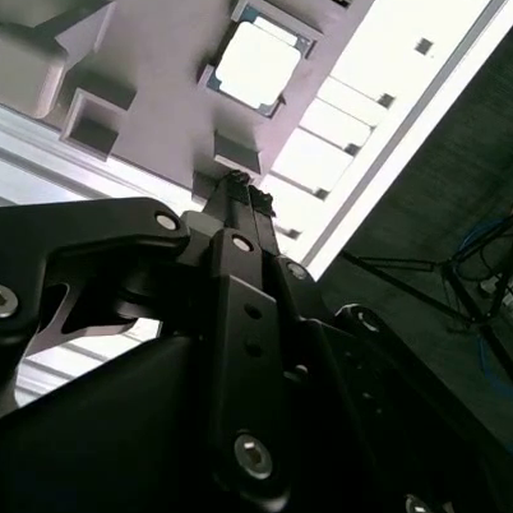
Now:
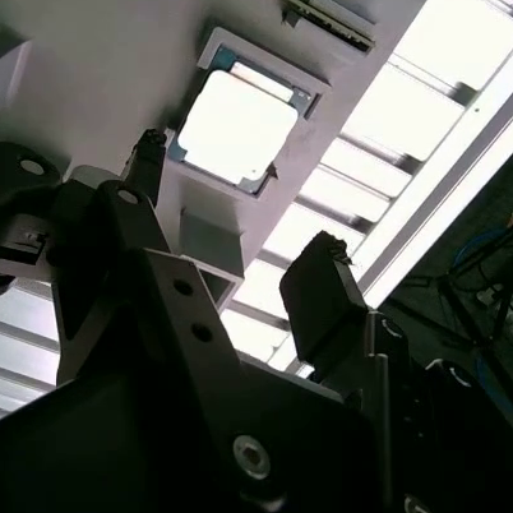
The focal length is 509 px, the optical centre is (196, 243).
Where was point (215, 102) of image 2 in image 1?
[242, 45]
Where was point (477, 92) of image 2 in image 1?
[432, 44]
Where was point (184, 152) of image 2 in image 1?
[219, 82]
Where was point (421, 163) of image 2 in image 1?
[393, 99]
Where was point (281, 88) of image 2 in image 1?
[289, 36]
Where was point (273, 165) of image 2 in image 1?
[283, 94]
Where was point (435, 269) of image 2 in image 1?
[438, 255]
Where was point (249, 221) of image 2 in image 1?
[265, 140]
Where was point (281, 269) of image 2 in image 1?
[289, 186]
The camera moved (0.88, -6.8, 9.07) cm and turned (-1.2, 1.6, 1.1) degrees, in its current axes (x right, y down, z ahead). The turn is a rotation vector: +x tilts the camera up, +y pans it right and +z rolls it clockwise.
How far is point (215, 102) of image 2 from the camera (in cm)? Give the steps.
Same point in image 1: (242, 45)
Lens distortion: small
Corrected for the turn = (242, 45) rotated by (1.2, -1.6, -1.1) degrees = (224, 32)
Shift in y = 32 - 102 = -70 px
Pixels from centre = 32 - 243 = -211 px
Depth = (focal length * move down - pixels from centre * move ahead) / shift = (509 * (-6.8) - (-211) * 9.07) / (-70) = (-3461.2 - (-1913.77)) / (-70) = -1547.43 / (-70) = 22.1 cm
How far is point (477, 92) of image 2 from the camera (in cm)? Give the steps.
Same point in image 1: (432, 44)
Lens distortion: small
Corrected for the turn = (432, 44) rotated by (1.2, -1.6, -1.1) degrees = (413, 30)
Shift in x = 413 - 477 = -64 px
Pixels from centre = 413 - 196 = 217 px
Depth = (focal length * move right - pixels from centre * move ahead) / shift = (509 * 0.88 - 217 * 9.07) / (-64) = (447.92 - 1968.19) / (-64) = -1520.27 / (-64) = 23.8 cm
